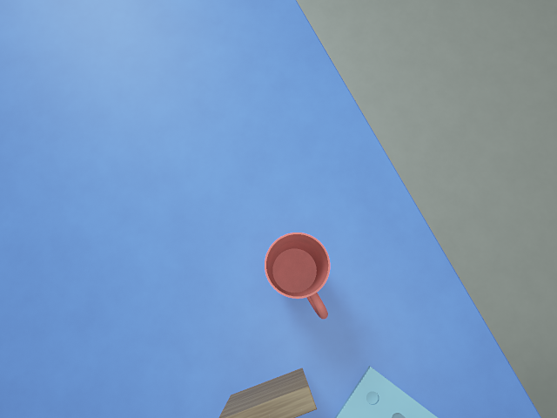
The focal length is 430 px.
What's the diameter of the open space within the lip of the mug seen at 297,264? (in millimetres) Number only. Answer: 67
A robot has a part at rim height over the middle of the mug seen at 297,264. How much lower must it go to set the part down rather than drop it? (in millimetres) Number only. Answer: 83
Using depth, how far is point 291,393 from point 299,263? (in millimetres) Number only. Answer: 175
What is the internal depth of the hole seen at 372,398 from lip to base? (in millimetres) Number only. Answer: 5
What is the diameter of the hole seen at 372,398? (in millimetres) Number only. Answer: 15
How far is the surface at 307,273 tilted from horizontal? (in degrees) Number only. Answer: 0
